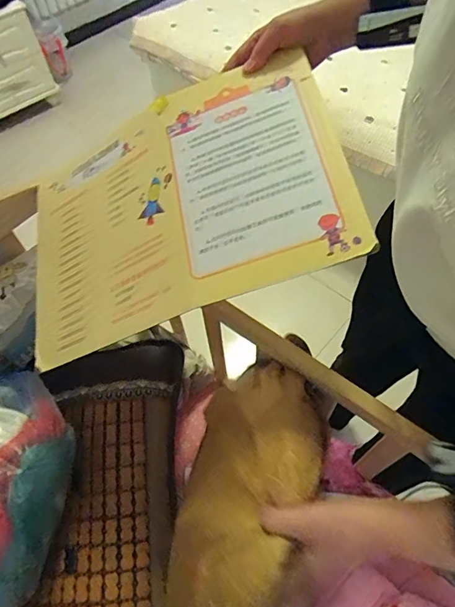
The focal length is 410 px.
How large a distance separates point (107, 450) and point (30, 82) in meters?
2.237

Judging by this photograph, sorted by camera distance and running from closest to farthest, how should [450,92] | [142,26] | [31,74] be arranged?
[450,92], [142,26], [31,74]

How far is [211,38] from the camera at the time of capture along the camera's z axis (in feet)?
5.112

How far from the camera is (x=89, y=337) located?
47.2cm

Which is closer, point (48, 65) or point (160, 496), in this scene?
point (160, 496)

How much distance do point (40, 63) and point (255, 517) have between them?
8.285 ft

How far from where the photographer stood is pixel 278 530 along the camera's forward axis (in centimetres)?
37.8

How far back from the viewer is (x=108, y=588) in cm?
52.7

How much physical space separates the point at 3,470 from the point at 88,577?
18.8 centimetres

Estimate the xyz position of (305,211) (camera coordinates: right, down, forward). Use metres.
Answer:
(0.077, -0.089, 0.403)

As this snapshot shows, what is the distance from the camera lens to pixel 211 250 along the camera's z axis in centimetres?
42.4

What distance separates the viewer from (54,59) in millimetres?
2330

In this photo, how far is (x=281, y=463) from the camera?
1.359 feet

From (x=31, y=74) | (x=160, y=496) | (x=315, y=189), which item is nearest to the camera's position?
(x=315, y=189)

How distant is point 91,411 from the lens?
63.3 cm

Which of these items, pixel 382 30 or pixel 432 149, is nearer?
pixel 432 149

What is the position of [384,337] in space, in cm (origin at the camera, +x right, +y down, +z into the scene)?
(28.1, 6.2, 73.8)

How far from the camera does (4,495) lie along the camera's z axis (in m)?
0.470

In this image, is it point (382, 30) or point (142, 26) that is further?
point (142, 26)

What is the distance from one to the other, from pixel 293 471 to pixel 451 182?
0.297m

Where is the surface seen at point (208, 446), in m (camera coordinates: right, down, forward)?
(-0.024, 0.179, 0.517)

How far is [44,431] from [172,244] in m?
0.321

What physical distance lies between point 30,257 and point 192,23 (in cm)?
138.3
